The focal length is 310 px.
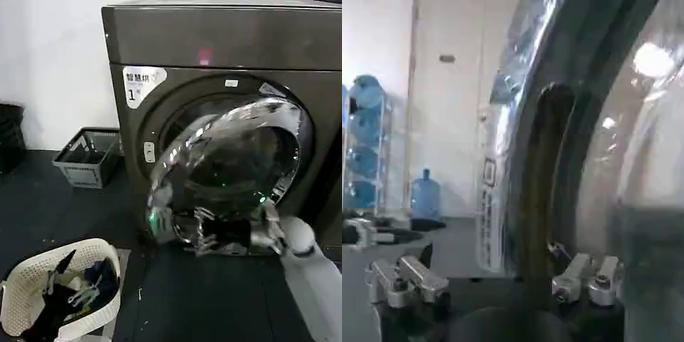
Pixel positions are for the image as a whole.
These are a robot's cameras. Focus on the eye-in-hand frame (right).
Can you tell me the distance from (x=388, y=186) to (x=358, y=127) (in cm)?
71.8

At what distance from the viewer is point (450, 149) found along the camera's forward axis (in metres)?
3.353

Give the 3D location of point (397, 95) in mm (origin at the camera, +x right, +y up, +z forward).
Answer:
(-1269, 820, 3265)

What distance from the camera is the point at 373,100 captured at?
2844 mm

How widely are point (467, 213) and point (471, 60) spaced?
1723 millimetres

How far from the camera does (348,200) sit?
2.663 metres

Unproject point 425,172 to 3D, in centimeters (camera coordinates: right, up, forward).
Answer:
(-83.2, -1.3, 283.9)

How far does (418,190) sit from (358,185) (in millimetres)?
585

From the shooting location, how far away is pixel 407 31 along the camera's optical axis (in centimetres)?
332.9

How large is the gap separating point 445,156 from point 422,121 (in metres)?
0.465

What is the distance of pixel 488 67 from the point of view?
3.504m

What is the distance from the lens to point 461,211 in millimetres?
3342

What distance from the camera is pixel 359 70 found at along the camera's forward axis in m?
3.202

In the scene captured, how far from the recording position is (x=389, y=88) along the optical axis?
3.254 meters

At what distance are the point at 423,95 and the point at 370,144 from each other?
0.889m

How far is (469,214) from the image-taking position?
3359 millimetres

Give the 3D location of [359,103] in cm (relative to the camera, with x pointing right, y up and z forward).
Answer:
(-145.3, 64.2, 278.9)

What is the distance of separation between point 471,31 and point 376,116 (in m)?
1.506
